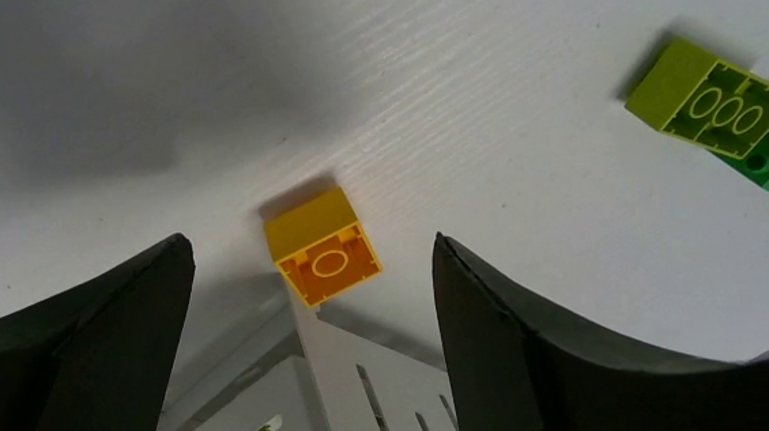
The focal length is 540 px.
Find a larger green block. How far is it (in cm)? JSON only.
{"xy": [694, 97], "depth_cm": 19.6}
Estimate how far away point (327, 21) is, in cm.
15.5
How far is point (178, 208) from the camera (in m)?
0.181
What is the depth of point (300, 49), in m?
0.158
